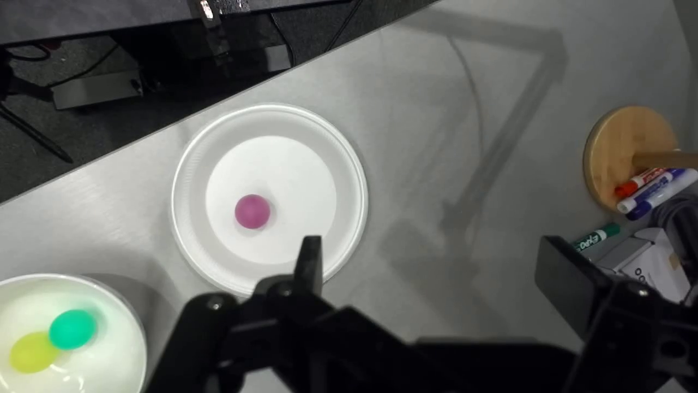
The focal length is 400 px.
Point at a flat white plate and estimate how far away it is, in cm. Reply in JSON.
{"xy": [305, 169], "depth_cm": 48.0}
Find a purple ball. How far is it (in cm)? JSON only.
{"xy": [253, 210], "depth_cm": 43.9}
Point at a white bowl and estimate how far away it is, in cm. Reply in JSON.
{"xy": [118, 349], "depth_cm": 43.5}
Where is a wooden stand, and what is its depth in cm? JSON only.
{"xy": [627, 142], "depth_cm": 57.6}
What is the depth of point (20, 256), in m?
0.422
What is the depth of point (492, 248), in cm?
55.3
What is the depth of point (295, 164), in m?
0.477
